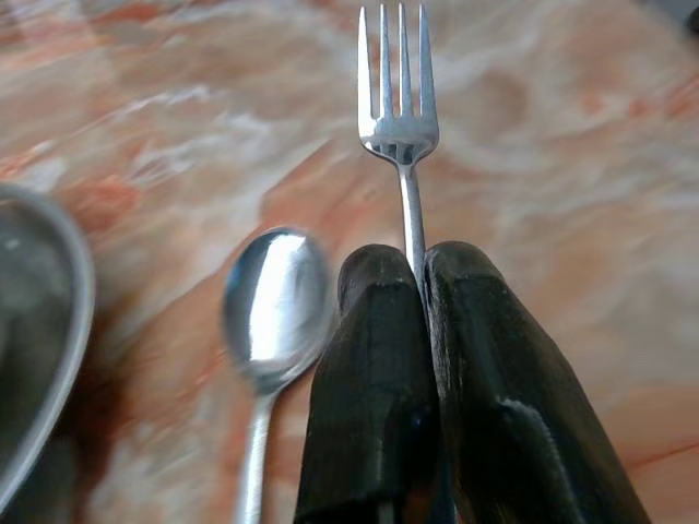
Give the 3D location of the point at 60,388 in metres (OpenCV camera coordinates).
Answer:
(-0.084, 0.037, 0.127)

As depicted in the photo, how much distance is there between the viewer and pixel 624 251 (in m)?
0.17

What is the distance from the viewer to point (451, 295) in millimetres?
73

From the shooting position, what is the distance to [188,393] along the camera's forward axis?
151 millimetres

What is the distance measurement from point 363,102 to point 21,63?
357 mm

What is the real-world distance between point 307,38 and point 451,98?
5.27 inches

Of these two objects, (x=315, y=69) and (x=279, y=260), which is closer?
(x=279, y=260)

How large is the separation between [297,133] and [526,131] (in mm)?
121

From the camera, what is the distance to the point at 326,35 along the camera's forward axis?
319 mm

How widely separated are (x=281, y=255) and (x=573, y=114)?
0.17 m

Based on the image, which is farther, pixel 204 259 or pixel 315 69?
pixel 315 69

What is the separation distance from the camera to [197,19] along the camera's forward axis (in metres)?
0.37

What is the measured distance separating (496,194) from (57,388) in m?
0.18

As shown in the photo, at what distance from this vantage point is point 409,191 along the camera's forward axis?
0.426ft

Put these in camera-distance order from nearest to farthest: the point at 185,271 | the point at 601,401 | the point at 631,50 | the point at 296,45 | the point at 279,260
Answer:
the point at 601,401
the point at 279,260
the point at 185,271
the point at 631,50
the point at 296,45

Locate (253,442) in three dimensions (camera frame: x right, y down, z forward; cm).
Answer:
(-2.9, 5.5, 13.4)

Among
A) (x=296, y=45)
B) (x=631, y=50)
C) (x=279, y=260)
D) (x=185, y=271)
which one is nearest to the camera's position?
(x=279, y=260)

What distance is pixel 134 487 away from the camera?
0.439 feet

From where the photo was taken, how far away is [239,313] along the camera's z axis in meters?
0.15

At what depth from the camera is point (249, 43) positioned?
0.33 meters

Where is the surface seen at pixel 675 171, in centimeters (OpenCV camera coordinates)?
(14.3, -3.9, 19.3)

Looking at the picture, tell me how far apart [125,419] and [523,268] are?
0.505 feet
